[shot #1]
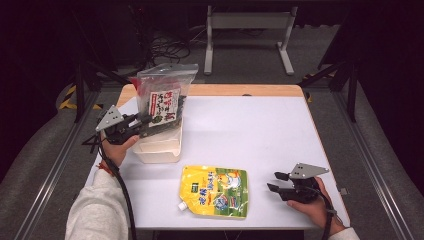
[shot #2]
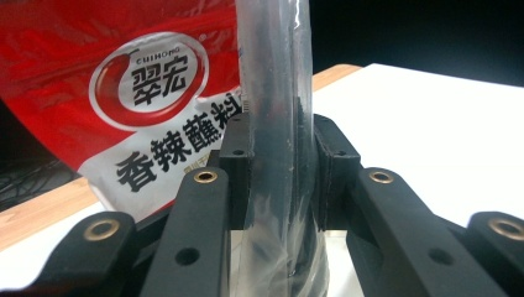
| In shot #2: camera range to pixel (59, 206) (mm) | 309 |
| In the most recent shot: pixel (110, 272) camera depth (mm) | 52 |
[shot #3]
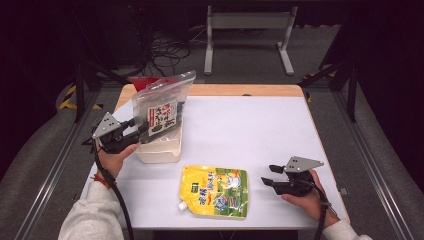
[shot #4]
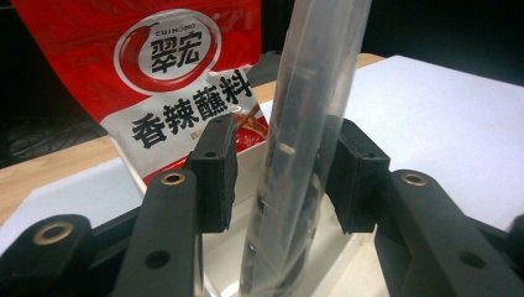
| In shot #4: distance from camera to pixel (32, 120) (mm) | 1489 |
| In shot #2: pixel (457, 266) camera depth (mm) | 51 |
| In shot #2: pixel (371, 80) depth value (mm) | 555 |
